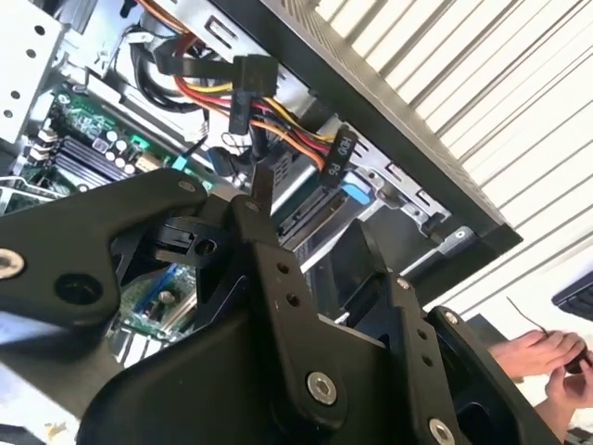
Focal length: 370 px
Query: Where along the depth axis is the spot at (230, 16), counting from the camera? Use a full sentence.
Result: The distance from the camera to the spot at (230, 16) is 4.9 inches.
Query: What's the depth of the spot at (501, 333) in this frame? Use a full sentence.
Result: In this image, the depth of the spot at (501, 333) is roughly 27.9 inches.
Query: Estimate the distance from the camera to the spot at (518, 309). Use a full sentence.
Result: From the lens, the spot at (518, 309) is about 26.0 inches away.
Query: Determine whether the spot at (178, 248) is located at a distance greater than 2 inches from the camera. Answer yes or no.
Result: Yes
